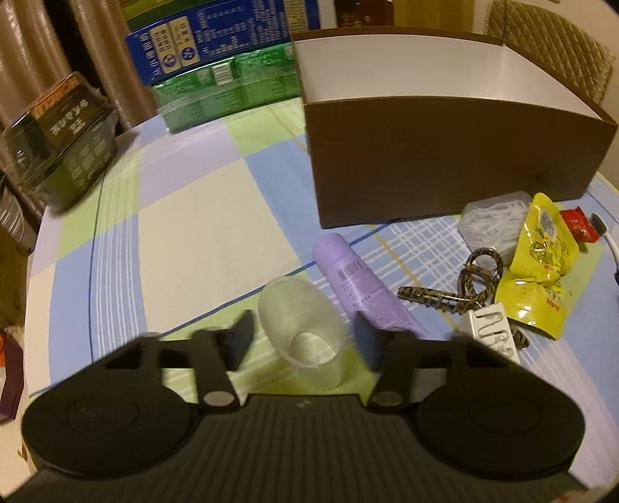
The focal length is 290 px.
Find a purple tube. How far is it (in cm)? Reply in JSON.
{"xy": [358, 289], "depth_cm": 19.7}
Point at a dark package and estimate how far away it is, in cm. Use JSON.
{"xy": [80, 116], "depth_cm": 30.3}
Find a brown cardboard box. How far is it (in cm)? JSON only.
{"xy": [422, 123], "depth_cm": 16.9}
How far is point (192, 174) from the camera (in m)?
0.34
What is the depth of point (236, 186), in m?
0.31
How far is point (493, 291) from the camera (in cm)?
17.9
